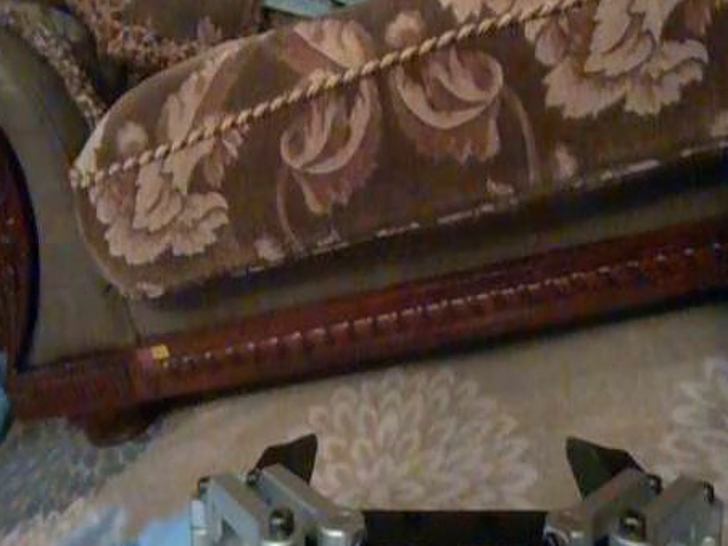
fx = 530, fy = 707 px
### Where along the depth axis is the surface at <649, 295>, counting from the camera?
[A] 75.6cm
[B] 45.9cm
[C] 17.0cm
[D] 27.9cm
[A] 75.6cm

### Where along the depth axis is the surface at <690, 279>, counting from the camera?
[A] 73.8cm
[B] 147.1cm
[A] 73.8cm

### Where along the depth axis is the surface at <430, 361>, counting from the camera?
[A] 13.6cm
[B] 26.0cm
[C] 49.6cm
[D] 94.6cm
[D] 94.6cm

